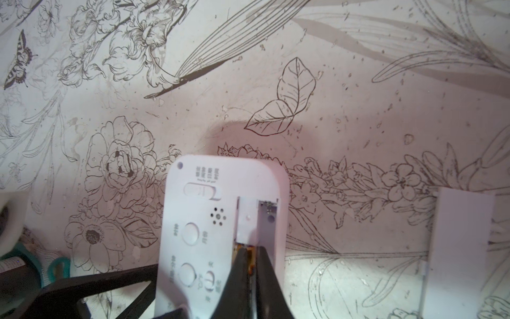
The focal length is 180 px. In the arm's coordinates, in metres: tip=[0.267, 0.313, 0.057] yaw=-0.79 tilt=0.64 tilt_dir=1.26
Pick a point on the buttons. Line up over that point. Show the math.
Buttons: pixel (191, 233)
Going straight down, the gripper lands at: (271, 232)
Offset right in the picture ≈ -0.038 m
Offset up in the picture ≈ 0.008 m
Picture right, in the arm's axes = (cos(yaw), sin(yaw)) = (cos(-0.79), sin(-0.79)) = (0.704, -0.710)
Picture up, in the arm's axes = (-sin(yaw), cos(yaw)) = (0.710, 0.704)
Move = offset right · picture right + offset up · picture up = -0.038 · (0.704, -0.710) + 0.008 · (0.710, 0.704) = (-0.021, 0.033) m
Goal = tip + move = (0.267, 0.313) + (-0.021, 0.033) = (0.246, 0.346) m
Length of the move = √((-0.021)² + 0.033²) = 0.039 m
Lined up before the move (within 0.02 m)? 0.039 ≥ 0.02, so no
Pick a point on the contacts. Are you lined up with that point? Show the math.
Contacts: pixel (268, 205)
Going straight down, the gripper lands at: (271, 232)
Offset right in the picture ≈ 0.008 m
Offset up in the picture ≈ 0.025 m
Picture right, in the arm's axes = (cos(yaw), sin(yaw)) = (cos(-0.79), sin(-0.79)) = (0.704, -0.710)
Picture up, in the arm's axes = (-sin(yaw), cos(yaw)) = (0.710, 0.704)
Move = offset right · picture right + offset up · picture up = 0.008 · (0.704, -0.710) + 0.025 · (0.710, 0.704) = (0.023, 0.012) m
Goal = tip + move = (0.267, 0.313) + (0.023, 0.012) = (0.290, 0.325) m
Length of the move = √(0.023² + 0.012²) = 0.026 m
Lined up (within 0.02 m)? 0.026 ≥ 0.02, so no
